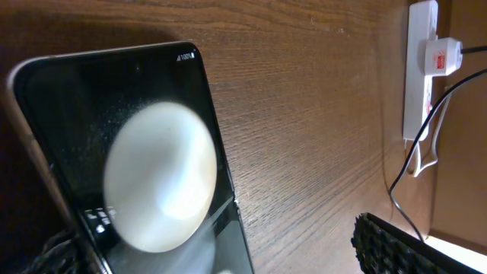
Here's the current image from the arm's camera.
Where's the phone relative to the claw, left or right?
left
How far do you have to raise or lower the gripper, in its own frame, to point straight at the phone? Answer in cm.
5.2 cm up
